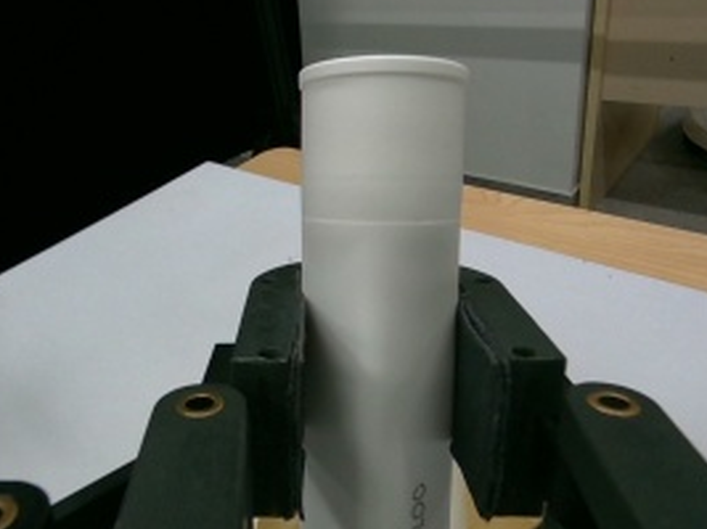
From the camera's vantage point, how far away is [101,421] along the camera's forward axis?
0.324 metres

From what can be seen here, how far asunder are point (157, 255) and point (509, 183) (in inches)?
50.76

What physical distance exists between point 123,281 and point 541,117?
125.8cm

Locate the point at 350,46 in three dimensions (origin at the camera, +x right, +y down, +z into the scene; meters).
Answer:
(-0.010, -0.611, 1.620)

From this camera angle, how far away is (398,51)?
5.101 ft

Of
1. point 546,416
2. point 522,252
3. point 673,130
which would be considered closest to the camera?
point 546,416

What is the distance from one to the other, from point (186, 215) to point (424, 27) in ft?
3.821

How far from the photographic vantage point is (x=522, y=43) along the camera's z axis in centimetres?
138.4

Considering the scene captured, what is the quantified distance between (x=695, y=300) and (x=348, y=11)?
143.3 cm

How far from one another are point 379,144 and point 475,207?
437mm

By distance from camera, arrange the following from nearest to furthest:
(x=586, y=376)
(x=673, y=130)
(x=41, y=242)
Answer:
(x=586, y=376), (x=41, y=242), (x=673, y=130)

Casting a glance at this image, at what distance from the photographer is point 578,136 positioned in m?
1.443

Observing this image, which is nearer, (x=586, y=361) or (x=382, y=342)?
(x=382, y=342)

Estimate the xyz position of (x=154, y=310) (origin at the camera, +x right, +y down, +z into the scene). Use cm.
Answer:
(-14.3, 3.3, 40.7)

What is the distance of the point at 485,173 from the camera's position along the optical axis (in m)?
1.618

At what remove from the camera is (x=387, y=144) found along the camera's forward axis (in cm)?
8.0

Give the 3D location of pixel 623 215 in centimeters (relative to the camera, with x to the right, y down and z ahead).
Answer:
(69.8, -12.7, 153.6)

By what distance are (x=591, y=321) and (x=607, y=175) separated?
1.388 meters

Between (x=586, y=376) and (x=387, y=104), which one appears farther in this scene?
(x=586, y=376)

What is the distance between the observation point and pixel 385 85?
0.258ft

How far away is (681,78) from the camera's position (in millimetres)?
1270

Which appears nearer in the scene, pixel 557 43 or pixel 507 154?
pixel 557 43

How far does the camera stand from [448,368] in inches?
3.54
